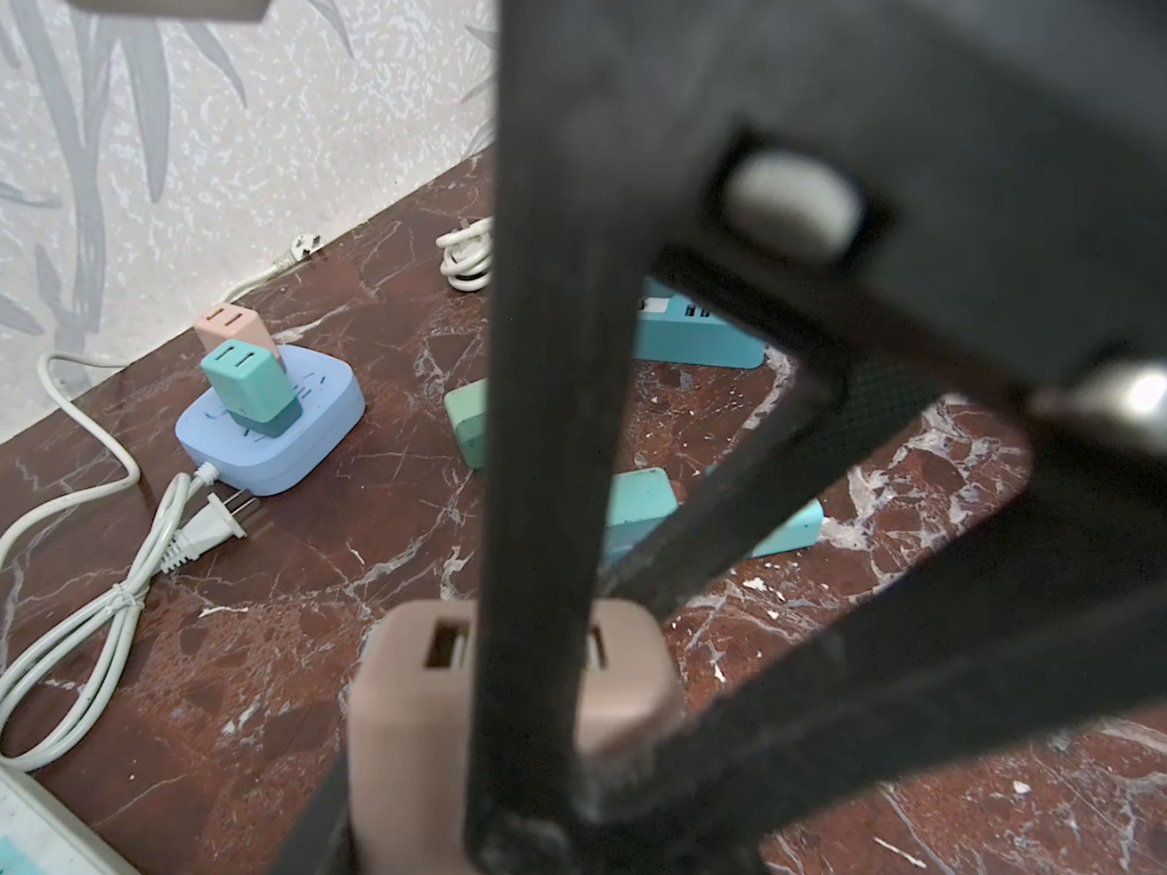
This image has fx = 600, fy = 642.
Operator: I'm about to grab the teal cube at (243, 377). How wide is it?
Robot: 42 millimeters.
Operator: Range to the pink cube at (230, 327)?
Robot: 367 millimeters.
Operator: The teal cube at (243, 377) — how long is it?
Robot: 61 millimeters.
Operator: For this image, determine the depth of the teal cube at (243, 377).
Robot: 330 millimeters.
